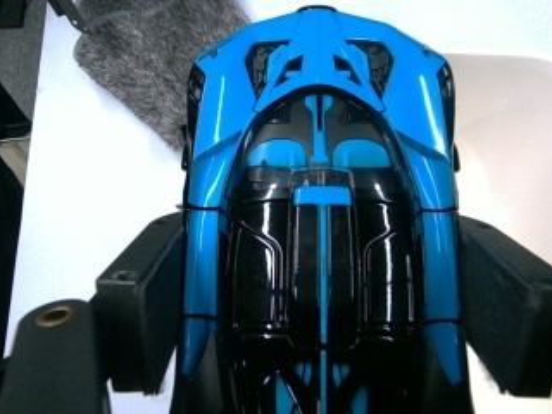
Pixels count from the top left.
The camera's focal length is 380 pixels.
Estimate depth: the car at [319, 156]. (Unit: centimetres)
Roughly 8.6 centimetres.
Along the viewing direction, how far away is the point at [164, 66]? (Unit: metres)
It's about 0.303 metres away.
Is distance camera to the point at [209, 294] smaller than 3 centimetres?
No.
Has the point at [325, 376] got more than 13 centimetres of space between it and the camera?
No.
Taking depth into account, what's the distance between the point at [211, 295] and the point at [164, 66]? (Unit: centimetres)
roughly 27.1 centimetres
